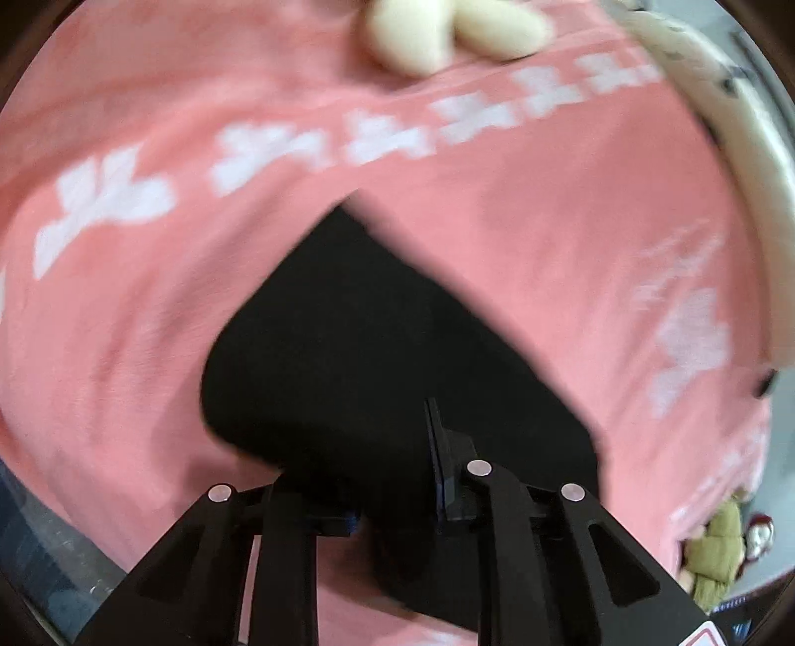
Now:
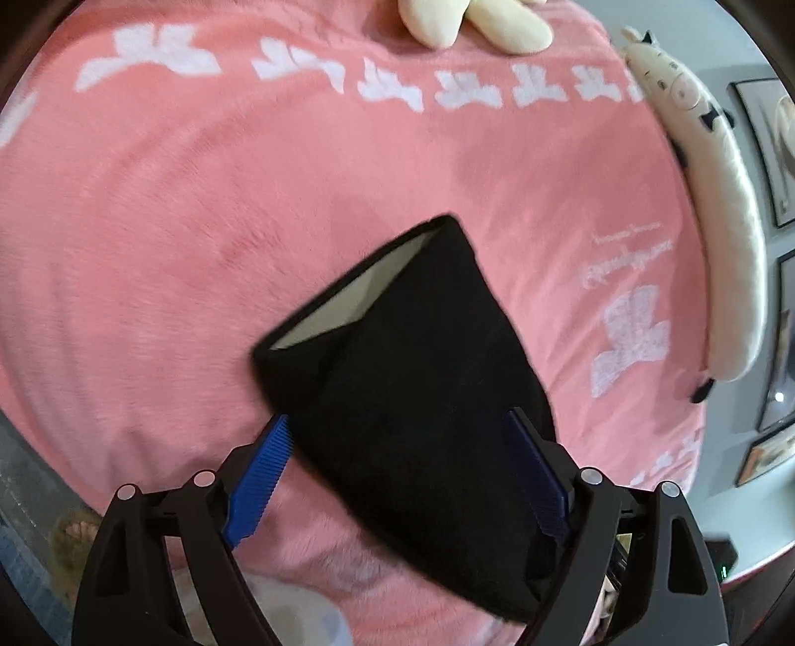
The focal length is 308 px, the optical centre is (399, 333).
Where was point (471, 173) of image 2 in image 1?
[497, 216]
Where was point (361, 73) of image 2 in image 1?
[349, 131]
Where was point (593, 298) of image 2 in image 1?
[647, 319]
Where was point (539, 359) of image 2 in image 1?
[594, 397]
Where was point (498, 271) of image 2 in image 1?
[542, 323]
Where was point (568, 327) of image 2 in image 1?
[624, 356]
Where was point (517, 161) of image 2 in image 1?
[546, 187]
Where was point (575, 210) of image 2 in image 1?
[616, 227]
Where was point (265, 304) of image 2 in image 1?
hidden
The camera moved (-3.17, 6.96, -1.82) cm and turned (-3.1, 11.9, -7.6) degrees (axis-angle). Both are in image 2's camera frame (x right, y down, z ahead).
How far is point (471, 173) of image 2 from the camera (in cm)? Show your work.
Same point in image 1: (497, 216)
Lens distortion: too large to triangulate
Estimated depth ≈ 37.5 cm
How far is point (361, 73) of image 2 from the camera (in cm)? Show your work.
Same point in image 1: (349, 131)
Lens distortion: too large to triangulate
Estimated depth ≈ 27.1 cm
